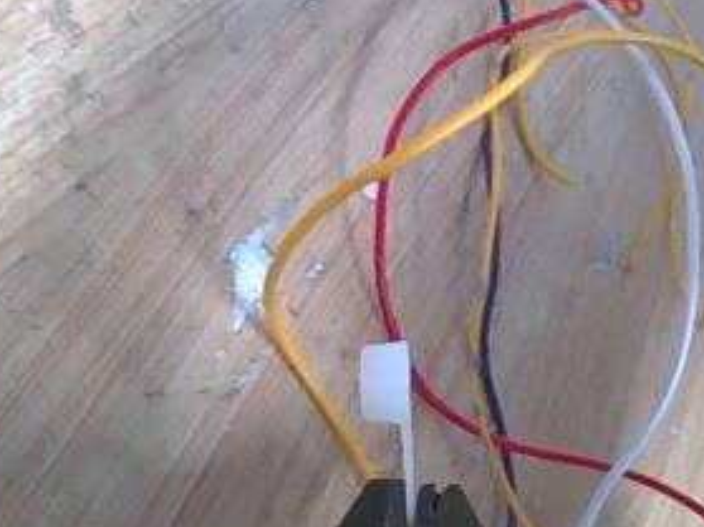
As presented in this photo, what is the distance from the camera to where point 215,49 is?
160 millimetres

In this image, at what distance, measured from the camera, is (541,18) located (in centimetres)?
23.0

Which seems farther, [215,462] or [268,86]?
[268,86]

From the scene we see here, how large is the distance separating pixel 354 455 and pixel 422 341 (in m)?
0.029

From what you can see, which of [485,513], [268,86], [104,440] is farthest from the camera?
[485,513]

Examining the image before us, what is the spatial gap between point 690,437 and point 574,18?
0.369 ft

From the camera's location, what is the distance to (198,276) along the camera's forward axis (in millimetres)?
149

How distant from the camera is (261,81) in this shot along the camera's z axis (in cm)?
16.6

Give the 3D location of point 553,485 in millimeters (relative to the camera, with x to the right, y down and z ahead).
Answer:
(44, 48, 207)

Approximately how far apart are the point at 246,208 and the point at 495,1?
0.094 meters

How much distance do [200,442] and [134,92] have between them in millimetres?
51

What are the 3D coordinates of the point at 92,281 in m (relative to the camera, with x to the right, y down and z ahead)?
(-0.035, 0.003, 0.136)

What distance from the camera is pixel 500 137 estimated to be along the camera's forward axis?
0.700 feet

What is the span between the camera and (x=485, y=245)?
0.667ft

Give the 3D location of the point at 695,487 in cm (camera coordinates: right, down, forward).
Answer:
(9.3, 6.0, 25.7)

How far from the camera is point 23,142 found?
5.23 inches

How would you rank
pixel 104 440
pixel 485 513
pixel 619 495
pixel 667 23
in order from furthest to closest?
pixel 667 23
pixel 619 495
pixel 485 513
pixel 104 440

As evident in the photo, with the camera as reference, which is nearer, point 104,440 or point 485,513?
point 104,440

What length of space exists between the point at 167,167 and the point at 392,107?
5.6 cm

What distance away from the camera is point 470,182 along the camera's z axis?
0.670 feet

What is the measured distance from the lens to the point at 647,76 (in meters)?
0.273

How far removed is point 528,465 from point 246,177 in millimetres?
88

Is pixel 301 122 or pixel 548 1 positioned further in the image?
pixel 548 1
